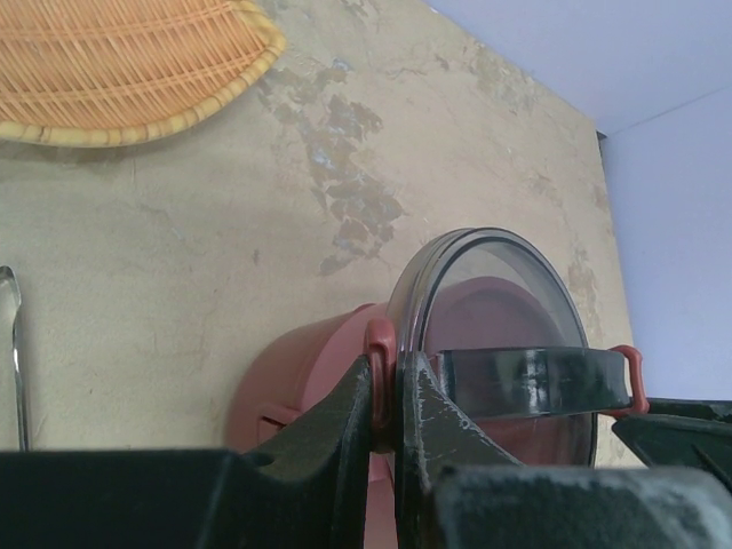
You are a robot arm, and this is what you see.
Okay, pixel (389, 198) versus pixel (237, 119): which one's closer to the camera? Pixel (237, 119)
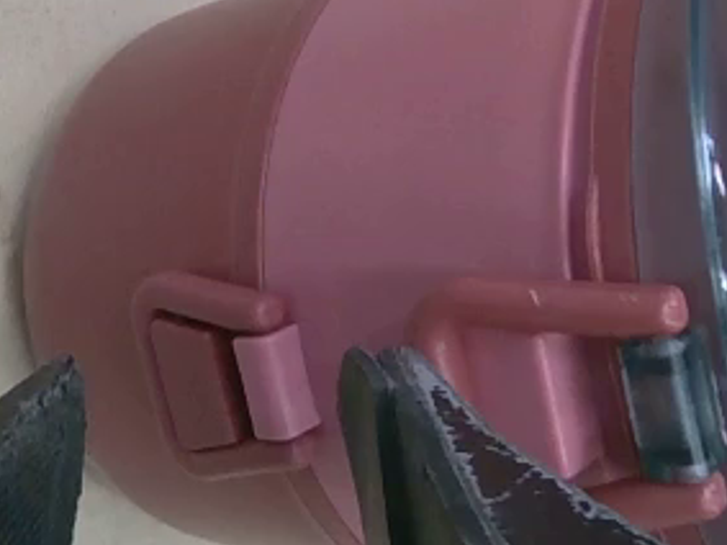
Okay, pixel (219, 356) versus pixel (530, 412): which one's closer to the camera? Pixel (530, 412)
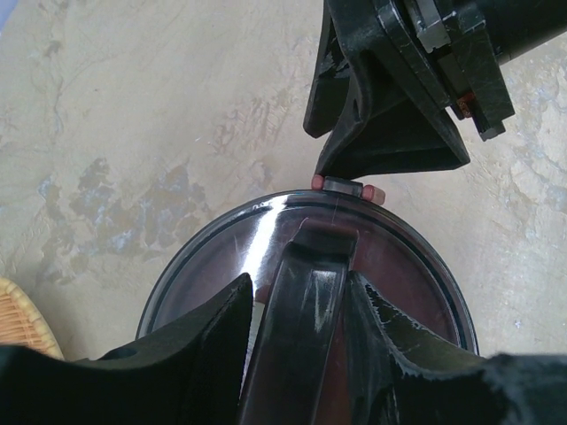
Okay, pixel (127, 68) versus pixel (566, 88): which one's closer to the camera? Pixel (566, 88)
